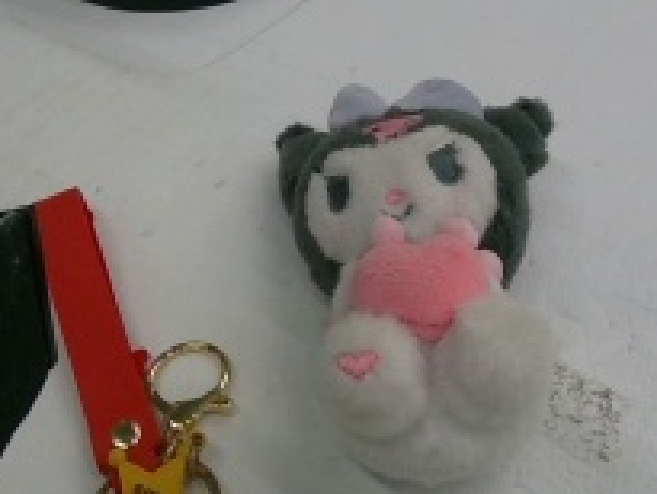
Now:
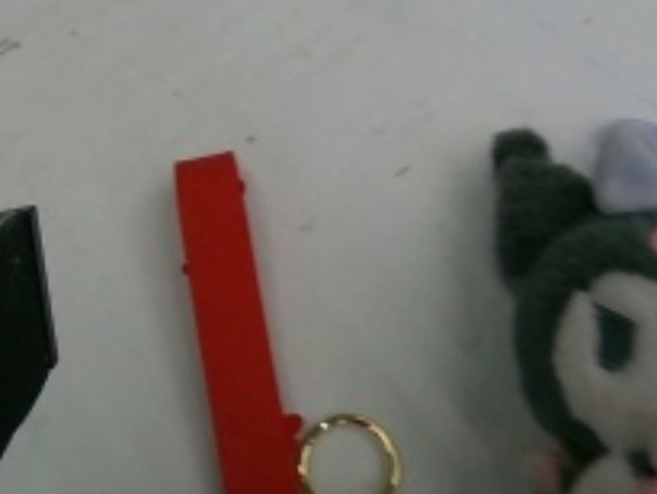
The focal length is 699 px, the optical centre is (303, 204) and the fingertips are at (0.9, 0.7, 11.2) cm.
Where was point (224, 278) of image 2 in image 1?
[75, 268]
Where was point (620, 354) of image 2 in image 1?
[343, 198]
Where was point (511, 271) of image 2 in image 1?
[291, 205]
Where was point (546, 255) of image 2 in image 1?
[301, 174]
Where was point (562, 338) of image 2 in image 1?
[308, 208]
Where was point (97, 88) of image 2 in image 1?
out of view
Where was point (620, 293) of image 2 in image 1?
[336, 161]
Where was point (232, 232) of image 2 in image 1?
[80, 238]
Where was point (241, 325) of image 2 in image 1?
[91, 294]
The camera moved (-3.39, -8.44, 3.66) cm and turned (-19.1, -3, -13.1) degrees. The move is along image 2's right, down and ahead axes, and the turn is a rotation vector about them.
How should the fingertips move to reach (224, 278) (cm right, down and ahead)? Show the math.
In image 1: (75, 268)
Lens distortion: small
Without the rotation = (75, 268) rotated by (19.1, 3, 13.1) degrees = (126, -17)
Parallax in y = -17 − 278 = -295 px
Pixels from centre = -17 − 204 = -221 px
Depth = (focal length × move down − pixels from centre × move ahead) ÷ parallax = (699 × (-8.44) − (-221) × 3.66) ÷ (-295) = (-5899.56 − (-808.86)) ÷ (-295) = -5090.7 ÷ (-295) = 17.3 cm
Right of the camera = (x − centre x) × depth ÷ focal length = (224 − 303) × 17.3 ÷ 699 = -2.0 cm
Down from the camera = (y − centre y) × depth ÷ focal length = (278 − 204) × 17.3 ÷ 699 = 1.8 cm
Offset = (right, down, depth) − fingertips = (-2.0, 1.8, 17.3) − (0.9, 0.7, 11.2) = (-2.9, 1.1, 6.1) cm
Between the fingers? no
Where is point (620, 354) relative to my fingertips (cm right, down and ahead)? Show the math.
In image 1: (343, 198)
Lens distortion: small
Without the rotation = (343, 198) rotated by (19.1, 3, 13.1) degrees = (412, -29)
Parallax in y = -29 − 354 = -383 px
Pixels from centre = -29 − 204 = -233 px
Depth = (focal length × move down − pixels from centre × move ahead) ÷ parallax = (699 × (-8.44) − (-233) × 3.66) ÷ (-383) = (-5899.56 − (-852.78)) ÷ (-383) = -5046.78 ÷ (-383) = 13.2 cm
Right of the camera = (x − centre x) × depth ÷ focal length = (620 − 303) × 13.2 ÷ 699 = 6.0 cm
Down from the camera = (y − centre y) × depth ÷ focal length = (354 − 204) × 13.2 ÷ 699 = 2.8 cm
Offset = (right, down, depth) − fingertips = (6.0, 2.8, 13.2) − (0.9, 0.7, 11.2) = (5.1, 2.1, 2.0) cm
Between the fingers? no
